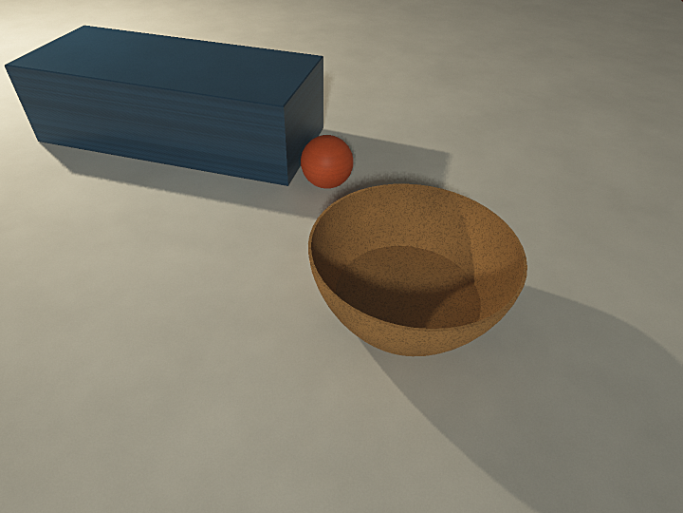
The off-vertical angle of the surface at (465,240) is 24°.
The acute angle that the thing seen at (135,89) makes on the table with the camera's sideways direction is 15°.
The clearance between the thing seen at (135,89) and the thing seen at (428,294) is 8 cm.
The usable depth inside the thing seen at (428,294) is 4 cm.
